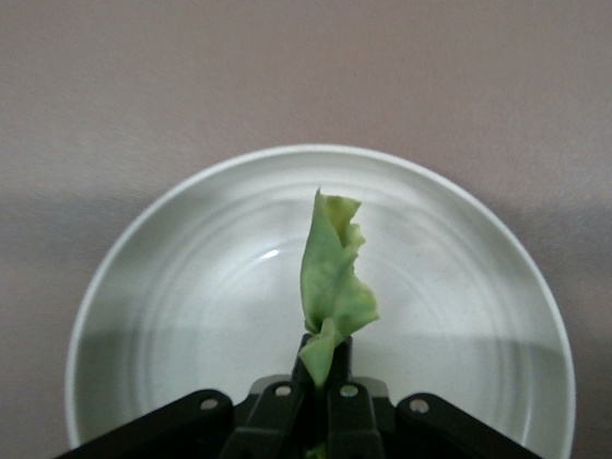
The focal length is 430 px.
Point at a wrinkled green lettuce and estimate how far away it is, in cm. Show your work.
Pixel: (339, 303)
Opposite edges: (300, 288), (369, 289)
Size in the image = √((369 - 300)² + (289 - 288)²) = 69 px
True size ≈ 2.3 cm
Depth = focal length · true size / size in the image = 430 · 2.3 / 69 = 14.3 cm
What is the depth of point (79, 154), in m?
0.193
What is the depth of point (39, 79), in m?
0.193
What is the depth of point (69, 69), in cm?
19.2
